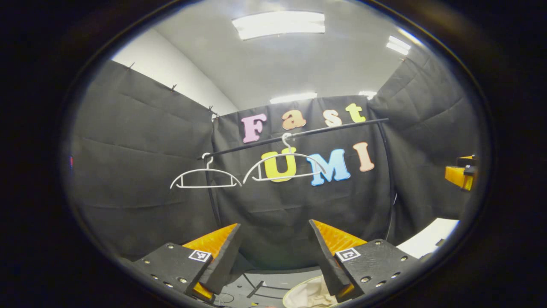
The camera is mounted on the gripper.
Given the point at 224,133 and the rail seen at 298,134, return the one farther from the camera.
point at 224,133
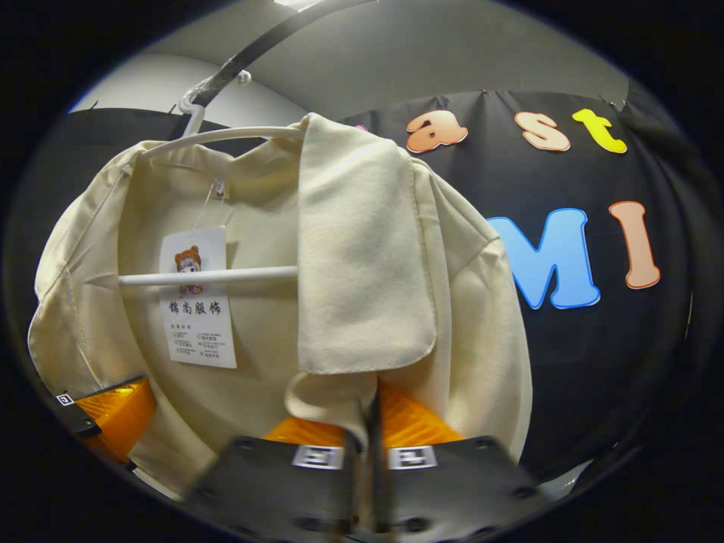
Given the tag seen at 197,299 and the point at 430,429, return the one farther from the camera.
tag seen at 197,299
